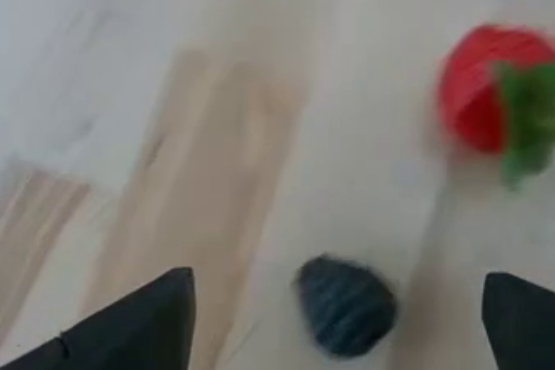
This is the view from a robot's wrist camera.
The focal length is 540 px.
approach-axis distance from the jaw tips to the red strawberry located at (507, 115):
0.03 m
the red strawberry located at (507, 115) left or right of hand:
right
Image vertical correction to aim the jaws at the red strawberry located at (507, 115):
up
